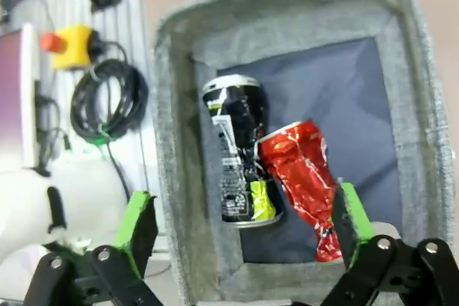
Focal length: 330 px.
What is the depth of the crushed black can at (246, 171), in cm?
27.8
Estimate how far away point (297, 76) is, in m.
0.307
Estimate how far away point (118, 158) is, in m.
0.524
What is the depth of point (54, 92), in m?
0.611
